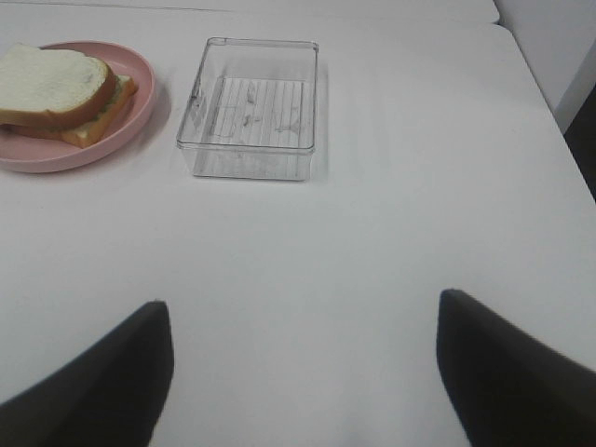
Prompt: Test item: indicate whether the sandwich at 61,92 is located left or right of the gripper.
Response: For the sandwich at 61,92, it's left.

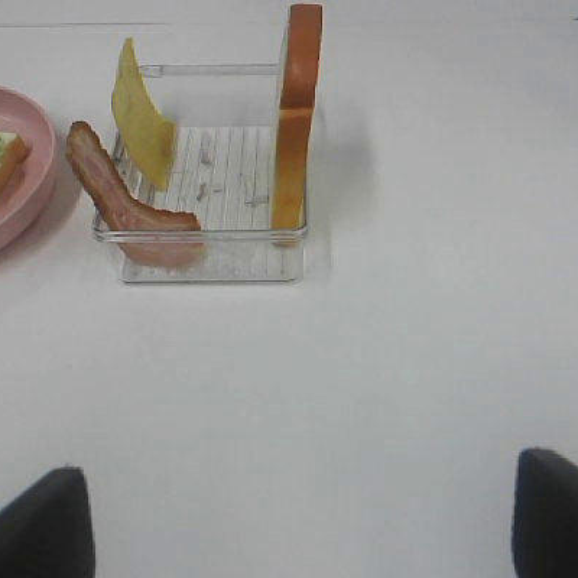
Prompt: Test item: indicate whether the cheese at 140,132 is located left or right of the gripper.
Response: For the cheese at 140,132, it's left.

